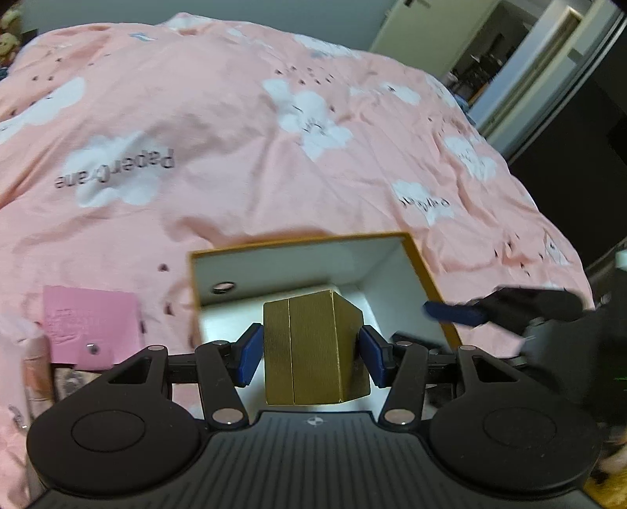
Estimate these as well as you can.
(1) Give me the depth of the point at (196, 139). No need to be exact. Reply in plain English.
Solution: The camera sees the point at (196, 139) at a depth of 31 cm.
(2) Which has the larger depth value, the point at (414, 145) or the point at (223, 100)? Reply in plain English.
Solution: In terms of distance to the camera, between the point at (414, 145) and the point at (223, 100) the larger belongs to the point at (414, 145).
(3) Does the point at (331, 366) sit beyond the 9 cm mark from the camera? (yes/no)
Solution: Yes.
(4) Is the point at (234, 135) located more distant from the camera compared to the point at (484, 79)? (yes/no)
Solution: No.
